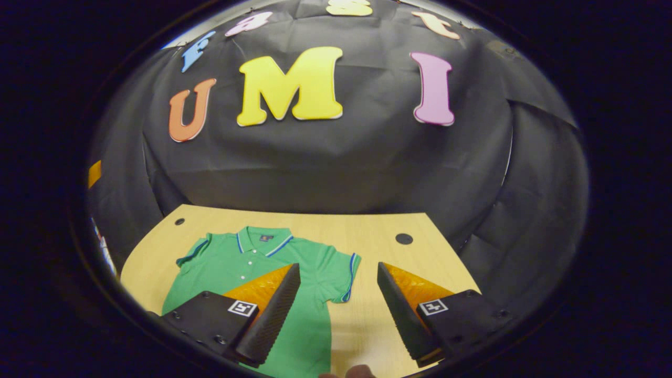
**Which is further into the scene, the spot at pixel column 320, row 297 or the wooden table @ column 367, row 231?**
The wooden table @ column 367, row 231

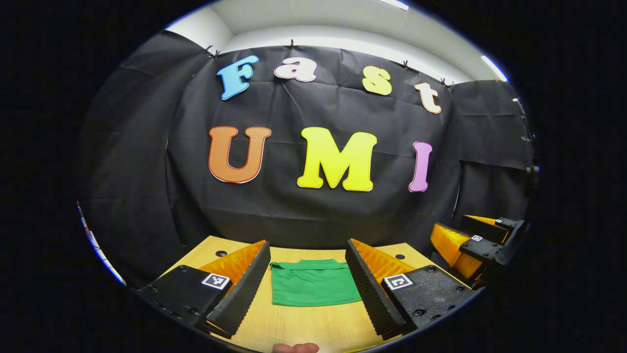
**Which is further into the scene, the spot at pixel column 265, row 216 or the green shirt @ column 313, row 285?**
The spot at pixel column 265, row 216

